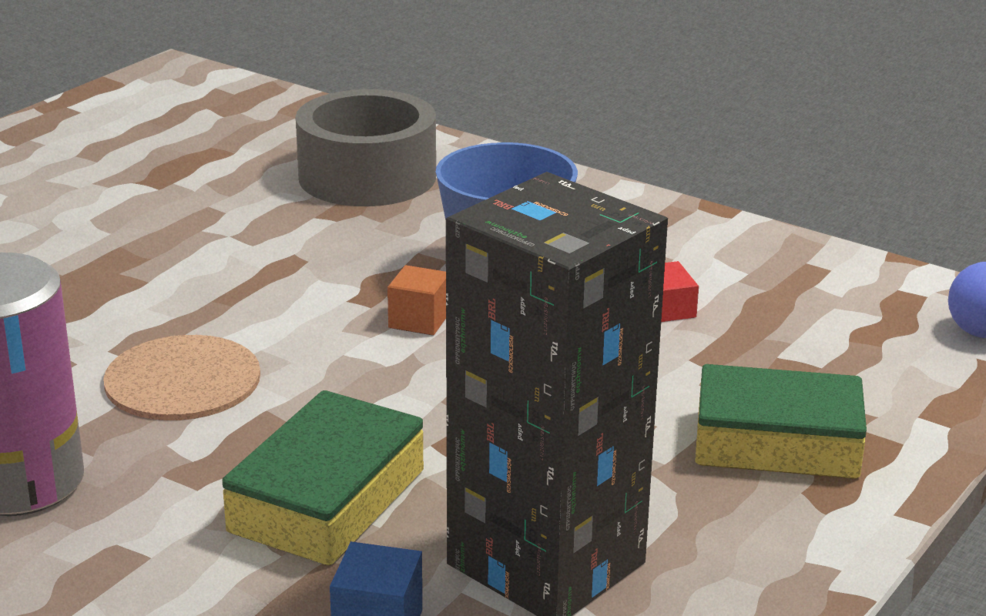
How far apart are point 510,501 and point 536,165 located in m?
0.367

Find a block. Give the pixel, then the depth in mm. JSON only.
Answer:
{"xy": [417, 300], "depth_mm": 1043}

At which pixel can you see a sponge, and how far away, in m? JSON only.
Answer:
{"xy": [781, 421], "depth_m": 0.912}

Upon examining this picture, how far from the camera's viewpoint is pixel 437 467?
928 millimetres

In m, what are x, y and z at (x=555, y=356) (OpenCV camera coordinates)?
(0.027, 0.021, 0.744)

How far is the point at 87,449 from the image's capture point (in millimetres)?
940

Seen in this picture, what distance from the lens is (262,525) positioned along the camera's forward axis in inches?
33.78

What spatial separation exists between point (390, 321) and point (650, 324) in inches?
11.96

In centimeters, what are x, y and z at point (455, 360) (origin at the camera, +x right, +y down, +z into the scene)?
(-1.7, 2.4, 79.2)

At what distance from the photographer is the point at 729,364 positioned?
102.6 cm

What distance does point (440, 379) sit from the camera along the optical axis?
100.8cm

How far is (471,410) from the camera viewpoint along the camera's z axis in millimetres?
797

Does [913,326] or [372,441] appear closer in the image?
[372,441]

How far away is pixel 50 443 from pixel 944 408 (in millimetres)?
493

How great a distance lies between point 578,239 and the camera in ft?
2.436

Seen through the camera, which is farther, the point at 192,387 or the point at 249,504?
the point at 192,387

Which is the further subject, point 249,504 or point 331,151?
point 331,151

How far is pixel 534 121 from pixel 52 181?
209.7cm

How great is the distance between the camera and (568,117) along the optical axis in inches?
130.02
